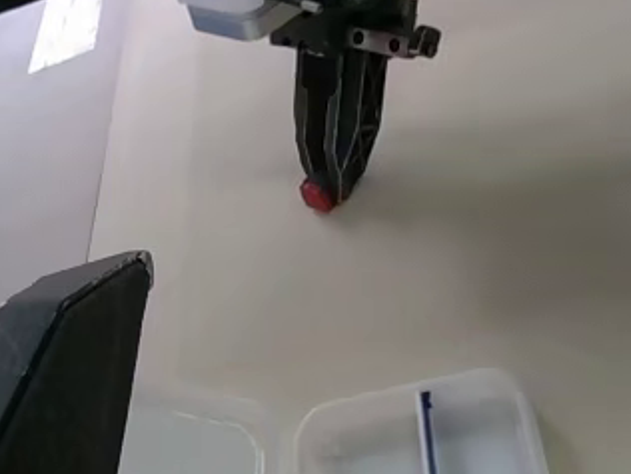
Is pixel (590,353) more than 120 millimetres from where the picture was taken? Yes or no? Yes
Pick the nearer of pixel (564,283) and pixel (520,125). pixel (564,283)
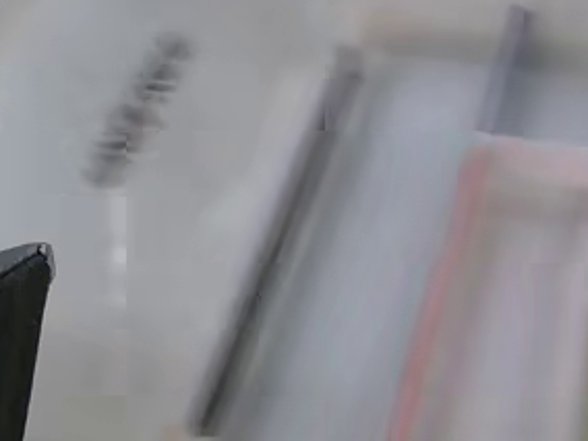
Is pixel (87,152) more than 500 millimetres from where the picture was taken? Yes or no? No
